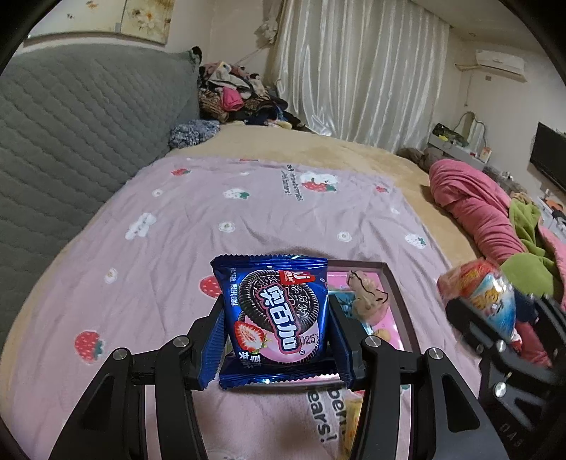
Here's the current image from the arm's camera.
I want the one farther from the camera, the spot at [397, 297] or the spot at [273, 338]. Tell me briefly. It's the spot at [397, 297].
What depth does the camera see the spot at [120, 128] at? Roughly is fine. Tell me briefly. Estimated at 56 centimeters.
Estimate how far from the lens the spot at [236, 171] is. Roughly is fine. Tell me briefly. Its depth is about 70 centimeters.
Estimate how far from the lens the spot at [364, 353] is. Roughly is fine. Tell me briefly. It's roughly 7 centimeters from the lens.
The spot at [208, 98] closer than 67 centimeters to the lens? no
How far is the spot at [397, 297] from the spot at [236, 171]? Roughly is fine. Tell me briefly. They're about 61 centimeters apart.
